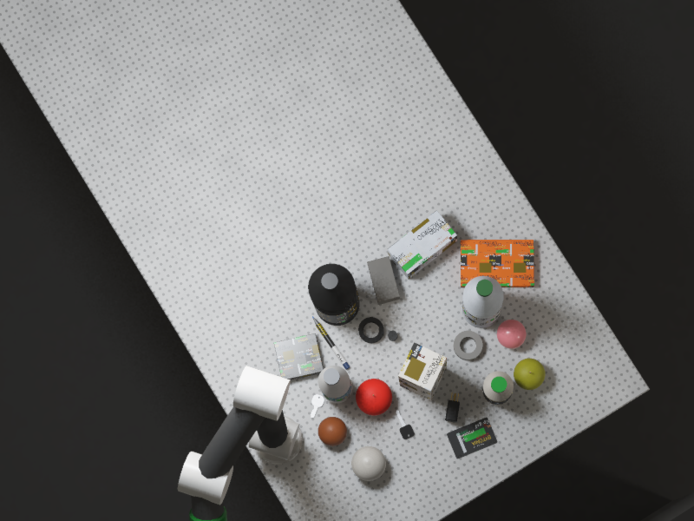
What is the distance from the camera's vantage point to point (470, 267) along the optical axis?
13.984ft

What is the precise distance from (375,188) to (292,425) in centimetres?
51.9

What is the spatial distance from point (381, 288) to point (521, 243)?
28.9 centimetres

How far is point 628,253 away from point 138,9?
53.74 inches

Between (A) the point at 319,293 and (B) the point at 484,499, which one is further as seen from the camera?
(B) the point at 484,499

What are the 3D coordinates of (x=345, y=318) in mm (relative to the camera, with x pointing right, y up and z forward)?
(-2, -111, 4198)

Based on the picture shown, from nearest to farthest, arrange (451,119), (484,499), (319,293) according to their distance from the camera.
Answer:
(319,293) → (451,119) → (484,499)

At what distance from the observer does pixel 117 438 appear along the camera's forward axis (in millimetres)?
5061

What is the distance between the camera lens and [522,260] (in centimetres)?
426.0

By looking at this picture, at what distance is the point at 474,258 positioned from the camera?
4.265 m

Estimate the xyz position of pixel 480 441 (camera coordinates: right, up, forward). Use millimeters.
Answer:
(258, -350, 4231)

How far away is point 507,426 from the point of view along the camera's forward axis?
166.68 inches

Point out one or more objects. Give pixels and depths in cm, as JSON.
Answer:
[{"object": "key", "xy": [405, 428], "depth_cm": 423.8}]

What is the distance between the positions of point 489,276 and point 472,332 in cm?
11.4

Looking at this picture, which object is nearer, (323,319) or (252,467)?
(323,319)

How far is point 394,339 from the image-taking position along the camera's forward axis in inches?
166.99

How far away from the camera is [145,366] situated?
200.17 inches

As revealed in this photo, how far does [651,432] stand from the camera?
501.3cm
